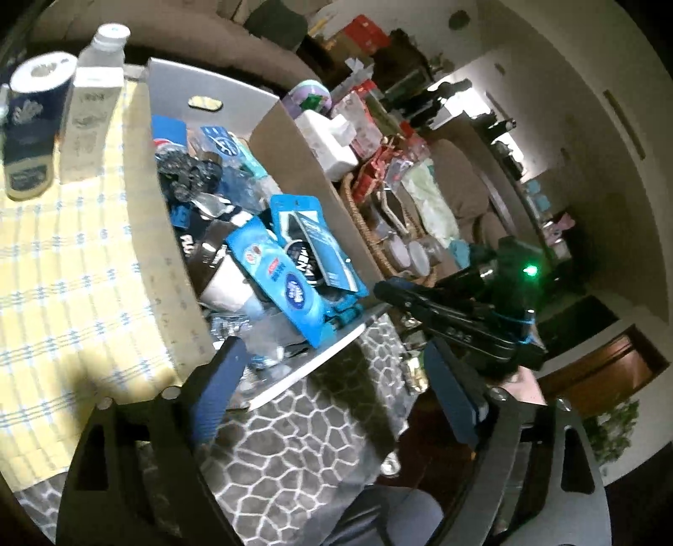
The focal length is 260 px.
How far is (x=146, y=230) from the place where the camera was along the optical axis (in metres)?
0.177

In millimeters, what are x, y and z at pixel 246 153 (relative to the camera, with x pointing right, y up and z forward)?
(-145, 195, 383)

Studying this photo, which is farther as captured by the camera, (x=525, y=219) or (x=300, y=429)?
(x=525, y=219)

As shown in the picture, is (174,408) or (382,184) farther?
(382,184)

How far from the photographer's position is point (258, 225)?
0.236 meters

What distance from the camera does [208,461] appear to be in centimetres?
17.3

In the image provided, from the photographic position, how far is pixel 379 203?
0.491 m

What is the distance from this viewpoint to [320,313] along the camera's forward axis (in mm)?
262

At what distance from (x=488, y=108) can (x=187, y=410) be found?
4339mm

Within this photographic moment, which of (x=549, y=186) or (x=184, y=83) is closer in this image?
(x=184, y=83)

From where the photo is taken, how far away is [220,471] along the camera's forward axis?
6.88 inches

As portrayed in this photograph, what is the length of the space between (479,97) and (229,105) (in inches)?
158.71

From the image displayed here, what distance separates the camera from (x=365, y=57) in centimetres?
158.2

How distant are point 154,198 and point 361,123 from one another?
543 mm

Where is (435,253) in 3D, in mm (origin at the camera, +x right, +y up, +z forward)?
(262, 46, 642)

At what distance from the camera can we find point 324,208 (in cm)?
37.3

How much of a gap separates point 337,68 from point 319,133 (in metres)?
1.142

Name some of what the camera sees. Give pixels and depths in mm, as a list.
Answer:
- patterned worktop (303,445): 254 mm
